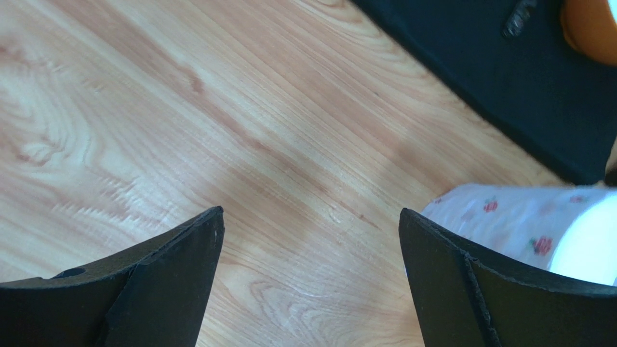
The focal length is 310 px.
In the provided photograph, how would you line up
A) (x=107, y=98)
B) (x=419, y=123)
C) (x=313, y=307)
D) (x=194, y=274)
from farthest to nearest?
(x=419, y=123), (x=313, y=307), (x=107, y=98), (x=194, y=274)

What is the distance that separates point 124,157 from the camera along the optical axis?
0.20 m

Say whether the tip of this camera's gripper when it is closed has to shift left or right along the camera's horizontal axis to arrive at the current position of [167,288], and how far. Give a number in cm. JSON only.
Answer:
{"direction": "left", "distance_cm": 4.1}

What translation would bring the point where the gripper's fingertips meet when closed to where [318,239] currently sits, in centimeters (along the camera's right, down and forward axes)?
(0.5, 2.6, 7.6)

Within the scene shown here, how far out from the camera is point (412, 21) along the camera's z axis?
236mm

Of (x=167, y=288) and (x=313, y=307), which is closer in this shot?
(x=167, y=288)

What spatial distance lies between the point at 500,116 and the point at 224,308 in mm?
257

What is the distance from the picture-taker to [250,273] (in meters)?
0.21

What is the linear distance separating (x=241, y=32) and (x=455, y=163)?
193mm

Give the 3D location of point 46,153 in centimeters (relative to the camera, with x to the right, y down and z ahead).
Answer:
(-16.0, -1.4, 18.6)

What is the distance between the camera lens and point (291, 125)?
0.730 feet

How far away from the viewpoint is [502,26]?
257 mm

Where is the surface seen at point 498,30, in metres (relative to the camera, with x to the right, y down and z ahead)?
(0.154, -0.121, 0.256)

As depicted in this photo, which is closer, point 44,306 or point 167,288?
point 44,306

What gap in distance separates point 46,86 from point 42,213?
0.252 ft

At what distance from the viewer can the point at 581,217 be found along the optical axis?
0.14 metres

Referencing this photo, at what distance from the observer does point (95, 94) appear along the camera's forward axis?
193 mm

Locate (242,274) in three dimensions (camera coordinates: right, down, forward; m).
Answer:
(-0.048, 0.066, 0.212)

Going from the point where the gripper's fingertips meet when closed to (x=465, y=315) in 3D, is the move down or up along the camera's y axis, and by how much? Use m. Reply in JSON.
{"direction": "down", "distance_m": 0.019}

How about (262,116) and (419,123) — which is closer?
(262,116)

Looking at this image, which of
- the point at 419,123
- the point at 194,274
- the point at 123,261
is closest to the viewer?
the point at 123,261

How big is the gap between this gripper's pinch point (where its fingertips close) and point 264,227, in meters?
0.08

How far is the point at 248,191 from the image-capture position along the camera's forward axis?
0.21 meters

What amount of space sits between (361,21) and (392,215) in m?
0.15

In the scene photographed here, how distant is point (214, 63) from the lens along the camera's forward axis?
0.21 meters

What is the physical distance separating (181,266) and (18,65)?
0.602 feet

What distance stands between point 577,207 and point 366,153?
0.419 ft
